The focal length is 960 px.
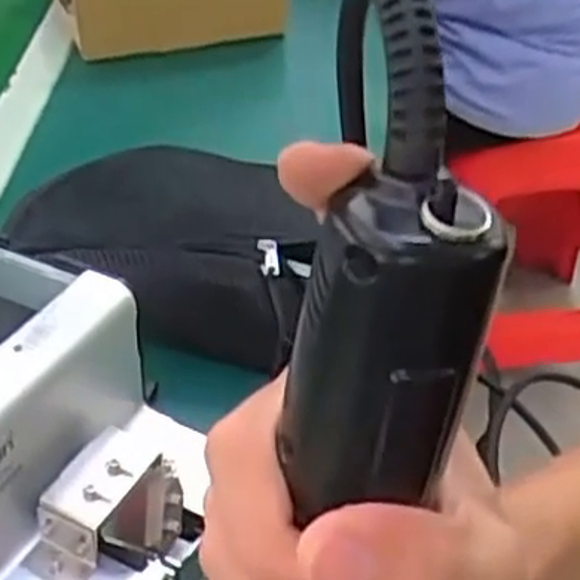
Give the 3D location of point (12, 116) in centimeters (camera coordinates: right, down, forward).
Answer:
(-26.8, -16.7, 91.3)

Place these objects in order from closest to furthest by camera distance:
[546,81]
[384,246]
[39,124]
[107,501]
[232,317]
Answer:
[384,246] → [107,501] → [232,317] → [39,124] → [546,81]

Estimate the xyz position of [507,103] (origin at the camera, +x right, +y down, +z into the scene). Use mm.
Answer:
(288, -247, 1321)

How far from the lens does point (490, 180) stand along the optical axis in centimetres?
145.1

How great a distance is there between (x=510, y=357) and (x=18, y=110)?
901 millimetres

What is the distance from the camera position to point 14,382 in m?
0.328

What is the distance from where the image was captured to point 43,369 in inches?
13.31

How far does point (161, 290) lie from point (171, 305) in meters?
0.010

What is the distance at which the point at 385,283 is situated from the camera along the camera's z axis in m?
0.183

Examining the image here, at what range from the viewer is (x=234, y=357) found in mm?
553

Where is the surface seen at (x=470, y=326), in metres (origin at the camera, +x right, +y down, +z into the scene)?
(0.036, 0.007, 0.195)

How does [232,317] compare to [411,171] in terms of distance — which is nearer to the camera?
[411,171]

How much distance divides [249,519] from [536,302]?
67.10 inches

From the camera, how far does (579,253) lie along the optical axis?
1791mm

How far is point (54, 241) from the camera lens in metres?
0.564

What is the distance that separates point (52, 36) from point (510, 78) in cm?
63.1

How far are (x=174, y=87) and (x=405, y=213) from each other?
0.744 meters

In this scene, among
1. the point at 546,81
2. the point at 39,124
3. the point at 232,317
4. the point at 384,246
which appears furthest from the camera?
the point at 546,81

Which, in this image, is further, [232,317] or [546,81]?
[546,81]

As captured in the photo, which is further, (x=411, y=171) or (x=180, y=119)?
(x=180, y=119)

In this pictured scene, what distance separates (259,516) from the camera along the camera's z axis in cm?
21.4

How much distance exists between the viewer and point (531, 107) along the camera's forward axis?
4.372 feet

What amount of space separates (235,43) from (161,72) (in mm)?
94
